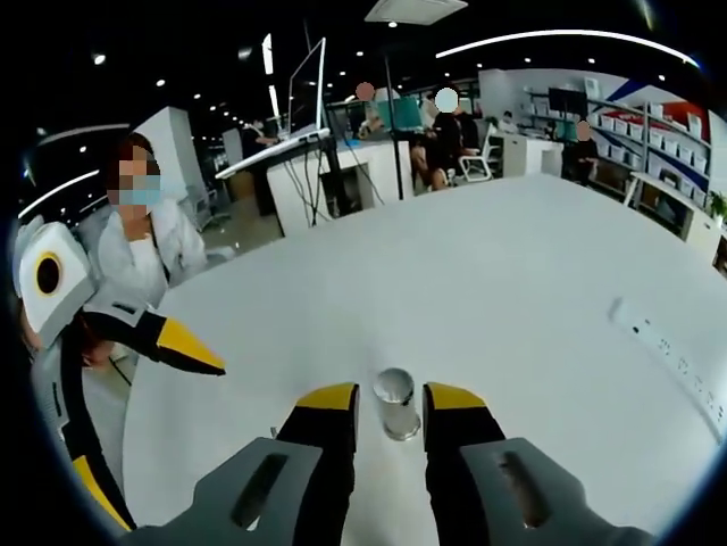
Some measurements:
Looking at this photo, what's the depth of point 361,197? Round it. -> 7 feet.
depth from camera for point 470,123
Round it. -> 6 feet.
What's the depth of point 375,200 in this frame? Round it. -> 7 feet.
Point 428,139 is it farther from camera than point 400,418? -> Yes.
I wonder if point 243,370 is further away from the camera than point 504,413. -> Yes.
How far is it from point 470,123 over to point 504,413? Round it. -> 7 feet.
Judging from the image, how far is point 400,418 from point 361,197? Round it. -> 7 feet.
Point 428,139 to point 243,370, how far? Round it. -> 7 feet.
